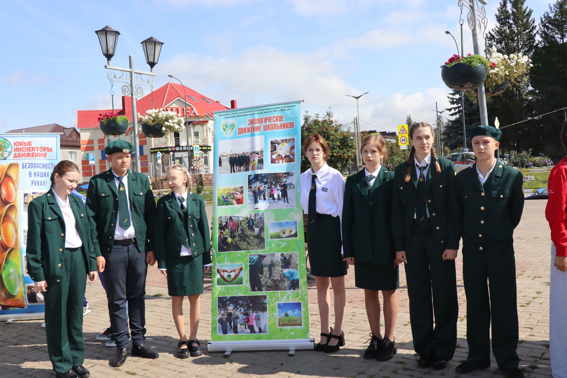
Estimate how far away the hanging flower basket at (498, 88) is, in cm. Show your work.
Edges: (485, 94), (508, 83)
Physical size ≈ 40.0 cm
Size in the image = √((508 − 485)² + (94 − 83)²) = 25 px
Focal length ≈ 460 px
Distance = focal length × physical size ÷ size in the image = 460 × 40.0 ÷ 25 = 736.0 cm
